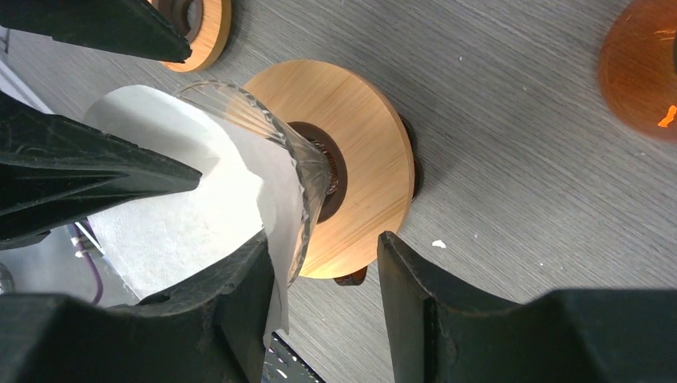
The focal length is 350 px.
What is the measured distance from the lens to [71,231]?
0.490 m

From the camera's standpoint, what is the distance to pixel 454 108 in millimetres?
235

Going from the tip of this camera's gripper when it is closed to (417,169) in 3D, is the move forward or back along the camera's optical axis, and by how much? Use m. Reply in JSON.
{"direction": "forward", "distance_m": 0.103}

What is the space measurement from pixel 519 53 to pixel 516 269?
5.63 inches

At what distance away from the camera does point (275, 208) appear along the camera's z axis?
0.111 meters

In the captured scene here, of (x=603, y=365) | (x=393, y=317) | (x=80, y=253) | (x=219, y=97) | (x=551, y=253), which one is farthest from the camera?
(x=80, y=253)

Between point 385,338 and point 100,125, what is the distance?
0.263m

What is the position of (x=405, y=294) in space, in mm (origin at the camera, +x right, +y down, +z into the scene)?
(19, 26, 90)

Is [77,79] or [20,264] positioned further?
[20,264]

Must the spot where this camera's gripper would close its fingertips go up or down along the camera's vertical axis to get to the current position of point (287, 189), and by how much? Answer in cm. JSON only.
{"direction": "up", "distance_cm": 2.0}

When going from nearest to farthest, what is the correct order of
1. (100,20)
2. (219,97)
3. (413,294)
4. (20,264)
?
(413,294) → (219,97) → (100,20) → (20,264)

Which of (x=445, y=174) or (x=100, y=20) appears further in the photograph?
(x=445, y=174)

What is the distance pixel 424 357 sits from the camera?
0.073 metres

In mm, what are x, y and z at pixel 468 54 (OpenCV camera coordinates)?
(87, -92, 224)

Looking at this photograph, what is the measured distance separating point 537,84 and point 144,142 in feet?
0.720

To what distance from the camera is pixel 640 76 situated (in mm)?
176

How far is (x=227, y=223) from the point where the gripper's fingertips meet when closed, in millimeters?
44

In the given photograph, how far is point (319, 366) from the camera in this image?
1.120 feet

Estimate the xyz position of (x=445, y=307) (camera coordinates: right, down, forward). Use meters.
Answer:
(0.021, 0.021, 0.065)

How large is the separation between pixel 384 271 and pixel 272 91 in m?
0.114

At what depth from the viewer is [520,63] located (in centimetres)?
21.2

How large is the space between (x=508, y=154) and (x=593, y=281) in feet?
0.321

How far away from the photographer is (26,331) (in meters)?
0.032

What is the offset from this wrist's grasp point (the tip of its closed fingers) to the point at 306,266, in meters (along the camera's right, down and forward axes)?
(-0.013, 0.023, 0.051)

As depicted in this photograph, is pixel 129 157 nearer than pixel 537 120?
Yes

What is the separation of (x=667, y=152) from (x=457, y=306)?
0.209m

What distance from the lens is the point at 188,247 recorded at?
15.0 cm
